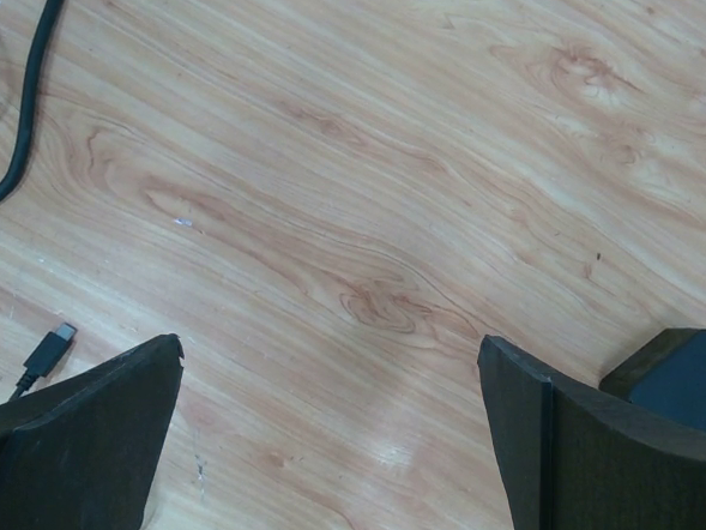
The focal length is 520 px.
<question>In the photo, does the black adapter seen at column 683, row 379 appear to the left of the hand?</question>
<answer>no</answer>
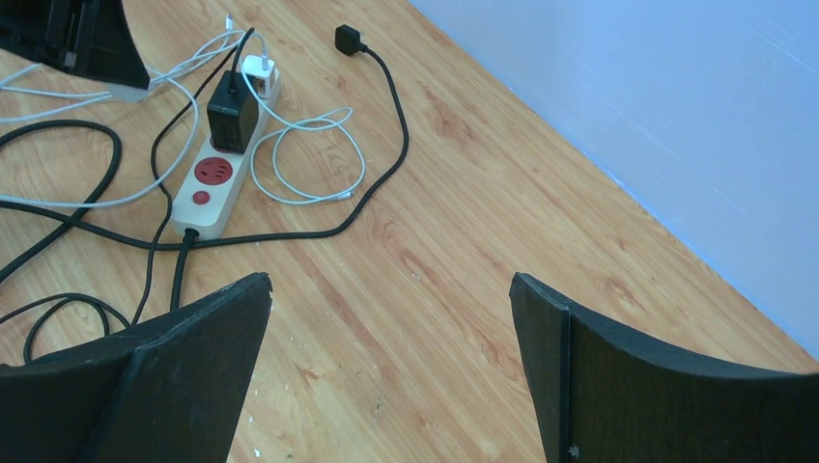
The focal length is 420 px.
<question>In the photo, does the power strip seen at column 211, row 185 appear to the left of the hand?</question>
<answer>yes</answer>
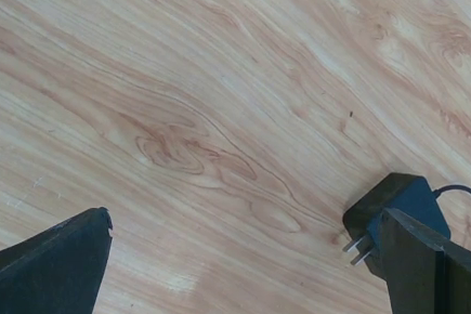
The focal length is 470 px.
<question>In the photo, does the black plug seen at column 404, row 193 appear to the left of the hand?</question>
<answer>no</answer>
